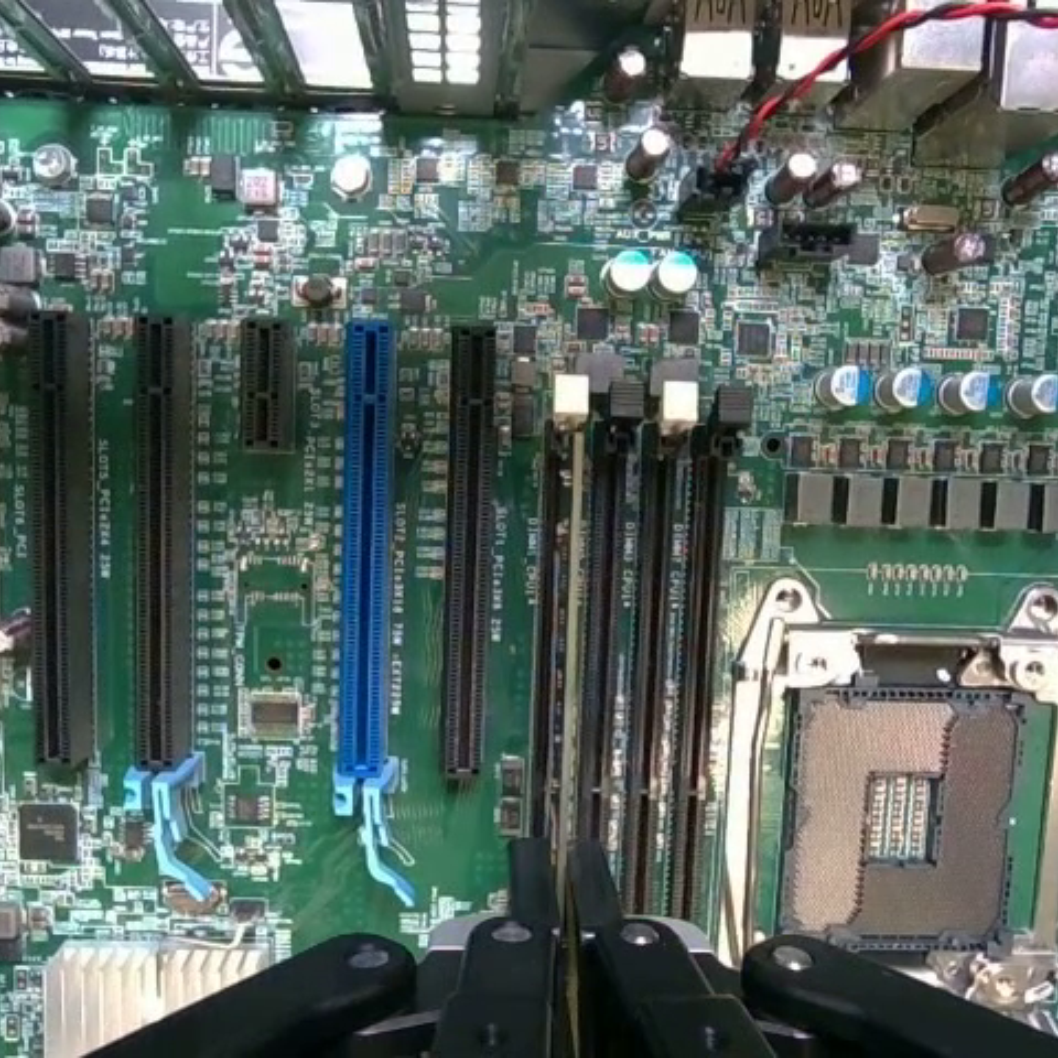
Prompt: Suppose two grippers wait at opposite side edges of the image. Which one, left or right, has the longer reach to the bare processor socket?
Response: Left

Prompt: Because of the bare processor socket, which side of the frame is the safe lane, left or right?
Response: Left

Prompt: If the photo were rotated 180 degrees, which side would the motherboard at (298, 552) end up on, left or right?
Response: Right

